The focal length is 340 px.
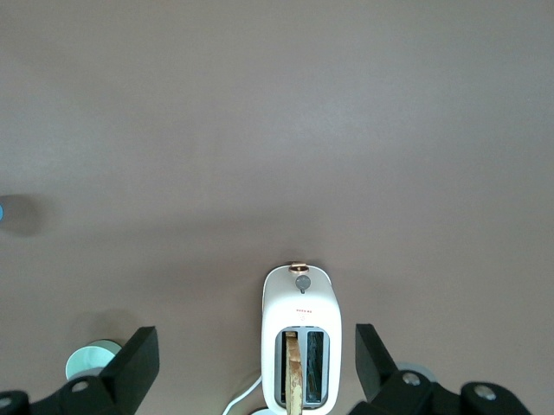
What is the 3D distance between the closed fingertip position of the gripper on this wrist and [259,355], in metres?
0.615

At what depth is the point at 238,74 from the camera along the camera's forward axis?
62.9 cm

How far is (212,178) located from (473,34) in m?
0.558

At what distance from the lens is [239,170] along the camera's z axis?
658mm

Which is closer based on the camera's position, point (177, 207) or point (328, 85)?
point (328, 85)

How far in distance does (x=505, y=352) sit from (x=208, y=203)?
2.318 ft

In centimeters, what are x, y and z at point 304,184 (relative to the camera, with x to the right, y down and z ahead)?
(4.9, -4.8, 66.0)

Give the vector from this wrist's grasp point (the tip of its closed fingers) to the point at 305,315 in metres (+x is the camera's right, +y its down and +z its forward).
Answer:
(0.051, 0.107, 0.360)

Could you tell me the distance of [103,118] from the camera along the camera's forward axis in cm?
64.4

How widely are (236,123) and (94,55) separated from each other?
294 mm

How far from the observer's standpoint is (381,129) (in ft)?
2.105

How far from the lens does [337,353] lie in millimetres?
550

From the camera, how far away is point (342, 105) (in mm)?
636

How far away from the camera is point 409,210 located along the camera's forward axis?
2.185ft

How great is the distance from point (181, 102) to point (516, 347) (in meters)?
0.861

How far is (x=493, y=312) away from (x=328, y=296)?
40.4cm

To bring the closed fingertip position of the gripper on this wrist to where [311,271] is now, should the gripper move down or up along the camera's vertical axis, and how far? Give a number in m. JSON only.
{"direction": "down", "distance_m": 0.061}

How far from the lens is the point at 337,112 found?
638mm

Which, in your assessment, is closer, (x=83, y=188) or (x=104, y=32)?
(x=104, y=32)

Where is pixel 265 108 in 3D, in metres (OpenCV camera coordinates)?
(-0.026, -0.191, 0.638)

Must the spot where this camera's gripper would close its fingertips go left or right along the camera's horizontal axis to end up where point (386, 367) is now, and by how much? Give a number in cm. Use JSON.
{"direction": "right", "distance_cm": 4.8}

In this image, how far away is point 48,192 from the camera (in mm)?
669

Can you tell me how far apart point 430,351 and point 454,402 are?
2.355 ft

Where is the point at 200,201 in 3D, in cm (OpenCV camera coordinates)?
(-15.7, -1.6, 66.8)

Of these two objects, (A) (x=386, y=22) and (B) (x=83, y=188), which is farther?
(B) (x=83, y=188)
